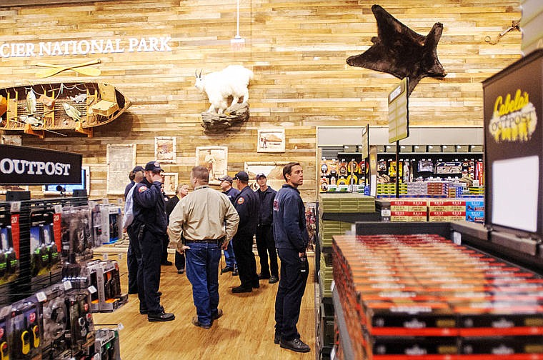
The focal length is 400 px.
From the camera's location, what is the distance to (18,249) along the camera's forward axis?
6.80ft

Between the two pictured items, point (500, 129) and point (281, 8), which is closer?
point (500, 129)

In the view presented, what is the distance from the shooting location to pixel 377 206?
2877 millimetres

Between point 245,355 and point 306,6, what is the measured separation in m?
7.36

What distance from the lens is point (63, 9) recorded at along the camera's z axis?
9.15 m

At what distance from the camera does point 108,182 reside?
878 centimetres

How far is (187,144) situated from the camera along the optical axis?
8727 millimetres

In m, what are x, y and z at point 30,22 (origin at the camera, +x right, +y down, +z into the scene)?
(-5.60, -3.66, 9.26)

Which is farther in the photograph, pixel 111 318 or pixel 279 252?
pixel 111 318

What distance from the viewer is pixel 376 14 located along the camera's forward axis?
11.8 feet

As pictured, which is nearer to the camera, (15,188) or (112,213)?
(112,213)

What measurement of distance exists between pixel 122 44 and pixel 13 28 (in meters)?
2.74

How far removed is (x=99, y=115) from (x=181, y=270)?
3905 millimetres

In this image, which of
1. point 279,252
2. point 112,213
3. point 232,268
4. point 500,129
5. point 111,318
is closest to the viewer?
point 500,129

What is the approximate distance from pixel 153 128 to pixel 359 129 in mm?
4454

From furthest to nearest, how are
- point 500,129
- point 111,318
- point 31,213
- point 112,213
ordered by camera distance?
point 111,318 → point 112,213 → point 31,213 → point 500,129

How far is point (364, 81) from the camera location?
8477mm

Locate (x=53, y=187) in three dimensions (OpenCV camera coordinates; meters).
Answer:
(-4.93, 0.17, 9.00)

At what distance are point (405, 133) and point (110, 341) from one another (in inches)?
95.3

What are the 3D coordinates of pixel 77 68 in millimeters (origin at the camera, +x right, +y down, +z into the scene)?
(-4384, -2527, 9008)

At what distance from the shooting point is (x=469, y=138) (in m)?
8.01

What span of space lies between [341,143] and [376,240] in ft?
22.8

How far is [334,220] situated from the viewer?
2889mm
